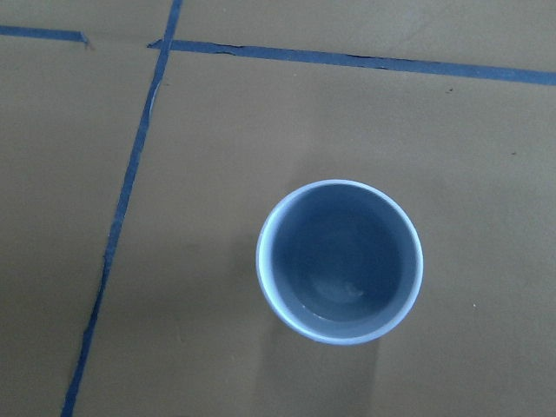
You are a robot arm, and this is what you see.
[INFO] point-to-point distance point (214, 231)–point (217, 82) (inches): 5.0
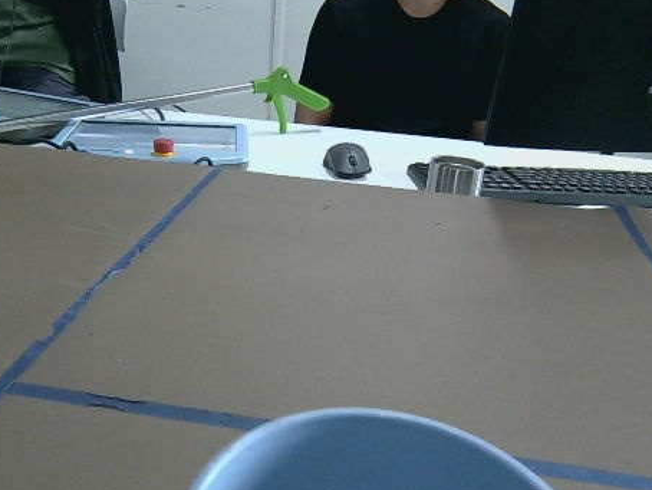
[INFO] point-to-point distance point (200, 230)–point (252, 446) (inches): 16.0
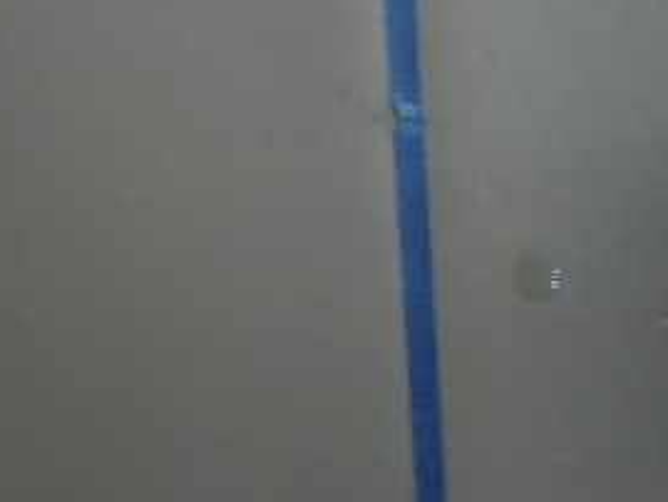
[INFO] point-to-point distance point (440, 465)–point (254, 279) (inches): 3.2
